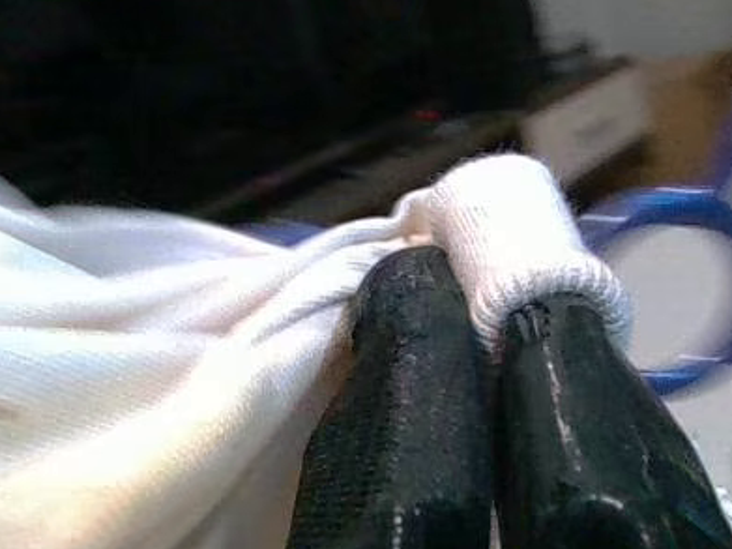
Compute the depth of the spot at pixel (515,263) in camera coordinates. Report lengths in millimetres. Leave out the unit.

80

does the camera sit more than 50 mm from the spot at pixel (191,291)

Yes.

I need the depth offset of the spot at pixel (77,375) relative to the spot at pixel (362,448), please. Report lengths in millimetres. Leave out the unit.

30

Which has the larger distance to the camera, the spot at pixel (218,319) or the spot at pixel (571,293)?

spot at pixel (218,319)

At what distance from the camera does the spot at pixel (349,306) appear (millimetres)? Leave out the unit.

94

I want to know how far the spot at pixel (191,291) is from the spot at pixel (571,293). Report lengths in millimetres. Leave out the unit.

55

